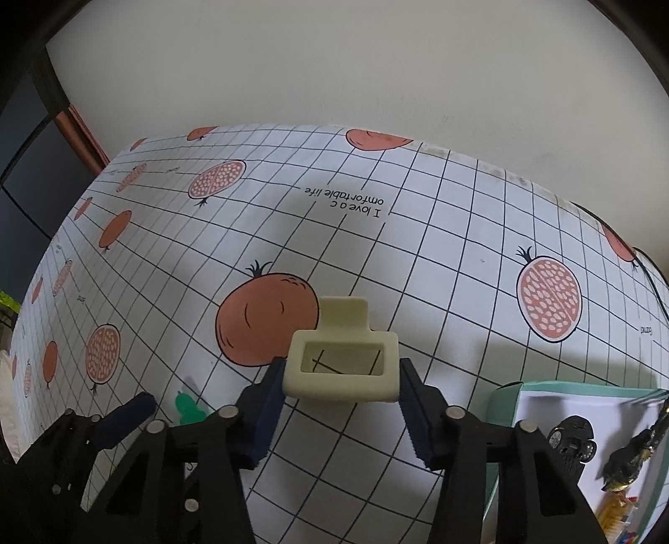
Between the surface at (159, 217) and the surface at (288, 503), the greater distance from the camera belongs to the surface at (159, 217).
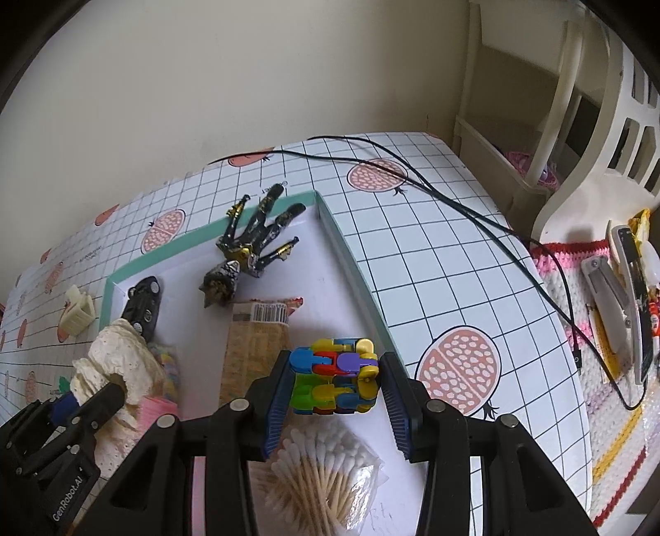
Between the surface at (279, 475) and the surface at (118, 311), the greater distance from the camera belongs to the surface at (118, 311).
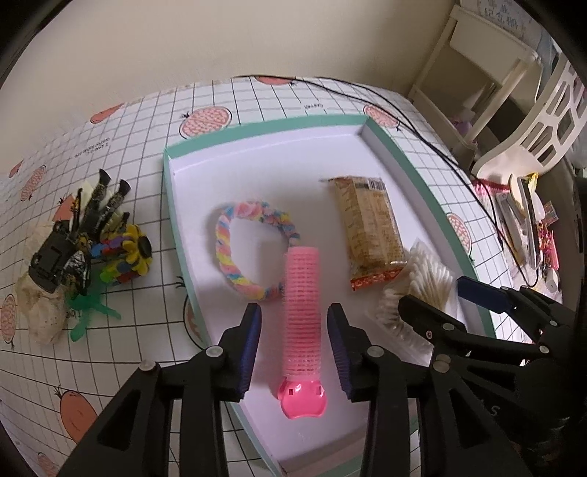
Between the surface at (212, 311) and the surface at (216, 218), the greater distance from the camera belongs to the surface at (216, 218).
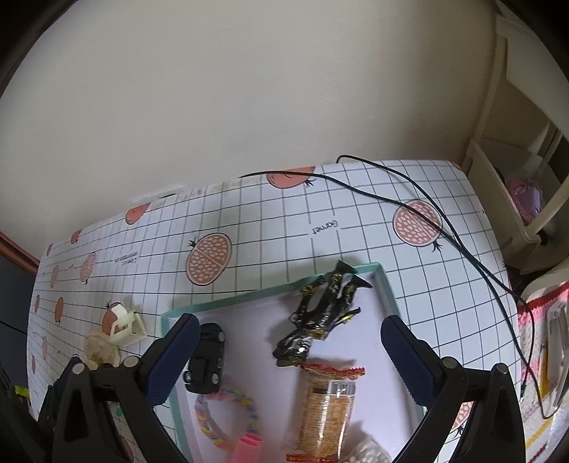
Between the surface at (377, 350) and the surface at (367, 83), the greater distance from the camera belongs to the surface at (367, 83).
